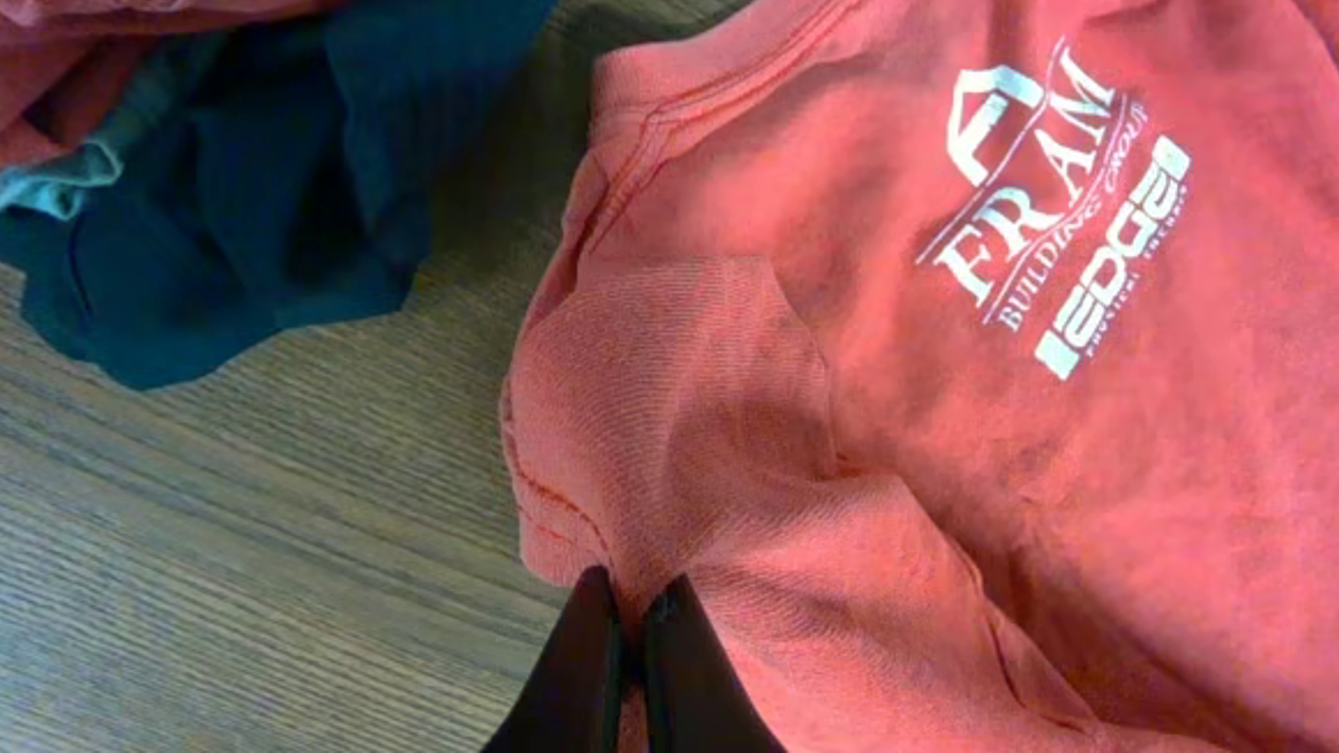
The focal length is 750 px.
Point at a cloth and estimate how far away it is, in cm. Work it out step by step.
Location: (252, 236)
Edges: (231, 42), (356, 317)
Size in the image = sqrt((356 - 231)^2 + (317 - 42)^2) = 302 px
Physical size ≈ 6.1 cm
Depth = focal length * physical size / size in the image = 750 * 6.1 / 302 = 15.1 cm
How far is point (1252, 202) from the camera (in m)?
0.26
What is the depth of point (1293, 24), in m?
0.26
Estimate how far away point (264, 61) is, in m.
0.15
